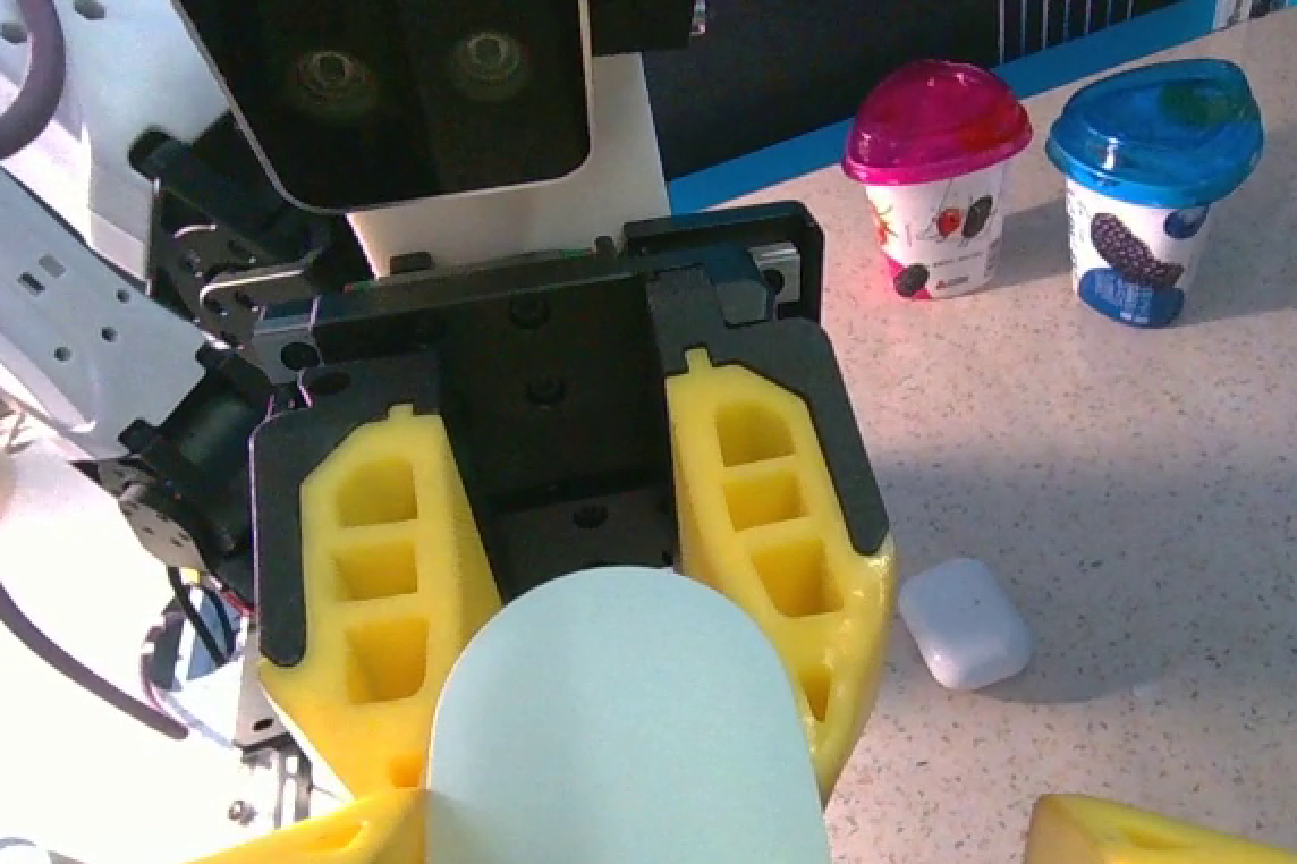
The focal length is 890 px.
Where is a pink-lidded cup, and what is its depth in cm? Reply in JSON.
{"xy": [939, 130], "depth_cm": 46.6}
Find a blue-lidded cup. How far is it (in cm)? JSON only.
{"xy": [1157, 141], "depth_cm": 42.5}
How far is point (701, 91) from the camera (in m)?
0.68
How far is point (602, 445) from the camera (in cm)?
16.2
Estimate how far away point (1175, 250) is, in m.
0.44
